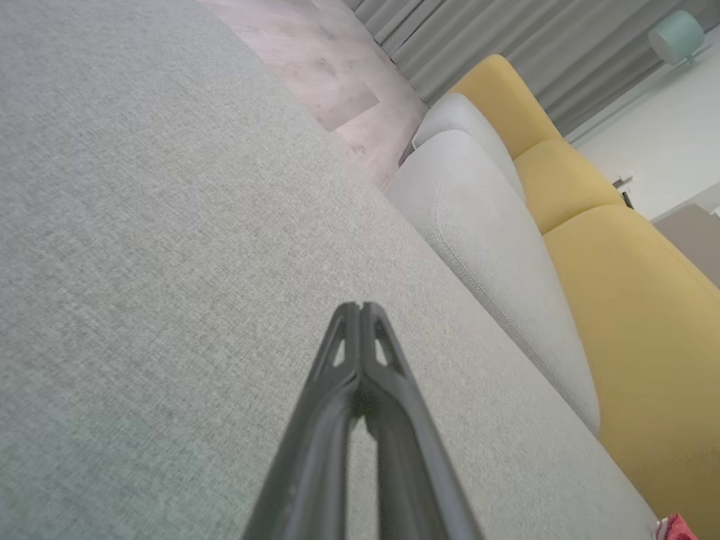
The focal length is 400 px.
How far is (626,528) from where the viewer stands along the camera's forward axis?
1.245ft

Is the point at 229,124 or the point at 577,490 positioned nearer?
the point at 229,124

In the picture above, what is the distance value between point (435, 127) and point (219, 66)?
158.8 cm

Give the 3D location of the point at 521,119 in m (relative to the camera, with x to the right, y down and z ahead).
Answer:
(1.036, -0.973, 2.581)

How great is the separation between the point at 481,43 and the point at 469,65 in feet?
0.566

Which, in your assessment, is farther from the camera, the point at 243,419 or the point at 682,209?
the point at 682,209

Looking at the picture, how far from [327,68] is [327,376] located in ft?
6.565

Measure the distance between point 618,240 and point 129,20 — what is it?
4.657ft

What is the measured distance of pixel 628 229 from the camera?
4.251 ft

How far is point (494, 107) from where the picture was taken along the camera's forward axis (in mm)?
2617

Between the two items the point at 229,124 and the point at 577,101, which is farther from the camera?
the point at 577,101

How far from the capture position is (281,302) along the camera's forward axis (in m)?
0.200

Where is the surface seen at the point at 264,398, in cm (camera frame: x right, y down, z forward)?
(-4.0, 5.4, 16.3)

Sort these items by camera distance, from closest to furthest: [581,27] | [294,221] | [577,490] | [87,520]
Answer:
1. [87,520]
2. [294,221]
3. [577,490]
4. [581,27]

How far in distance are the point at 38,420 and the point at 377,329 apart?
4.02 inches

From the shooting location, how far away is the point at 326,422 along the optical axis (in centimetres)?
6.7

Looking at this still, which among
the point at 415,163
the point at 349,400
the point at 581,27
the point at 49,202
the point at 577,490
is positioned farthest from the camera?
the point at 581,27

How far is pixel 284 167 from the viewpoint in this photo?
0.915 ft

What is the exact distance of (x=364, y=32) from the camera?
311.1 centimetres

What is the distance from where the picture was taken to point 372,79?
2425 millimetres

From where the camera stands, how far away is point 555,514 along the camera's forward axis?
281 mm

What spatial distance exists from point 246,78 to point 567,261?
132.3 centimetres

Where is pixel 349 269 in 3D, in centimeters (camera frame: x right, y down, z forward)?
(-0.7, 0.0, 26.0)
